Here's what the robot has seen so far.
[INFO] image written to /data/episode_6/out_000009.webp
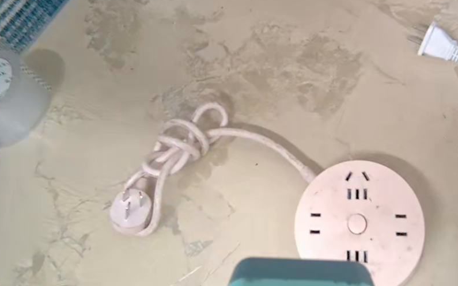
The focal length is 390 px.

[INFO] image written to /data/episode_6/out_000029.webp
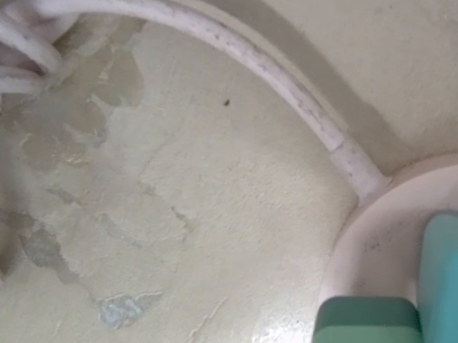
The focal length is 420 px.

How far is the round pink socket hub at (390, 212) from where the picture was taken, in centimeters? 11.3
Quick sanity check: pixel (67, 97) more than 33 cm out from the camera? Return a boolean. False
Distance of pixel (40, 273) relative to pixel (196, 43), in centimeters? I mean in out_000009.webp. 27.2
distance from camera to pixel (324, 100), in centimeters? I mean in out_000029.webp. 14.6
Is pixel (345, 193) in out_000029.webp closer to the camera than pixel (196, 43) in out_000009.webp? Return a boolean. True
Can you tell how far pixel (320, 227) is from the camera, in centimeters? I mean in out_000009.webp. 29.9
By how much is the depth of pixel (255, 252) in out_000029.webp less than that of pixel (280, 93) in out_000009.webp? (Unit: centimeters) 23.4
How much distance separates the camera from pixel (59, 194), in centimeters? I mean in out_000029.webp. 19.0
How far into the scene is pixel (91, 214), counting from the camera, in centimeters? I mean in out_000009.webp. 42.4
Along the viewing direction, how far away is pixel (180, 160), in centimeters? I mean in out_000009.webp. 37.7
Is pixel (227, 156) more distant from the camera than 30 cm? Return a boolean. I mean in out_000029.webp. False
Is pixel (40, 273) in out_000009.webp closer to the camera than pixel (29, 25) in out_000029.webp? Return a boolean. False
